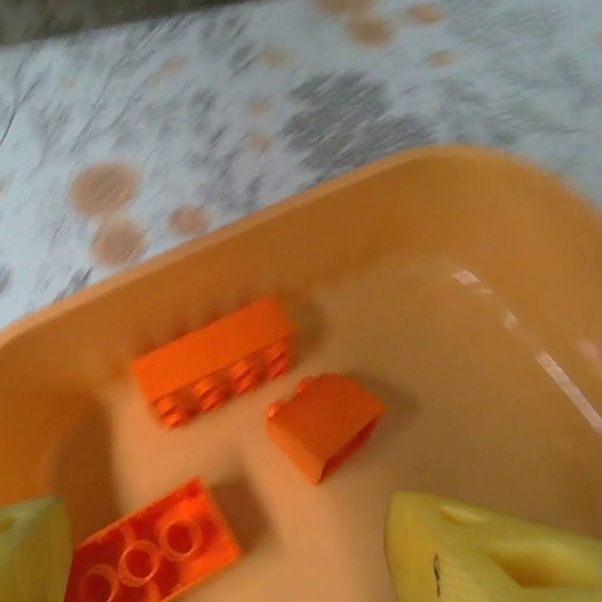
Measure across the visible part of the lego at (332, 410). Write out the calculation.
Physical size ≈ 3.8 cm
Opposite edges: (286, 453), (359, 386)
Size in the image = √((359 − 286)² + (453 − 386)²) = 99 px
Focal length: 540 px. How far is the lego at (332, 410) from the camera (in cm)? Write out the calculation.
Distance = focal length × physical size / size in the image = 540 × 3.8 / 99 = 20.7 cm
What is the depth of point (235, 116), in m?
0.320
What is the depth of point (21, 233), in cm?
29.0
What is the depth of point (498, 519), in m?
0.078
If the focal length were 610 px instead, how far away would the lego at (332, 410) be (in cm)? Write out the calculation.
Distance = focal length × physical size / size in the image = 610 × 3.8 / 99 = 23.4 cm
